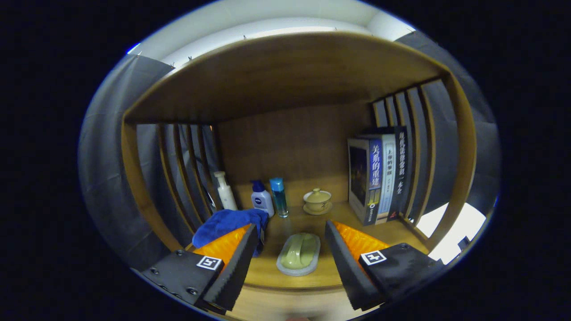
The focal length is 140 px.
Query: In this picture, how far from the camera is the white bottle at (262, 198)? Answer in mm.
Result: 413
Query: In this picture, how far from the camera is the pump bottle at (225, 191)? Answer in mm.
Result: 420
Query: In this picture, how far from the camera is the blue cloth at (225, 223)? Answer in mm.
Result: 291
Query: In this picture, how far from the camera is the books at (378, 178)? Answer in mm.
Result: 258
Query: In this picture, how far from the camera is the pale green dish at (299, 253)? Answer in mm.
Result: 199
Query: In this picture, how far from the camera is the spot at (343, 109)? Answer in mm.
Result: 396
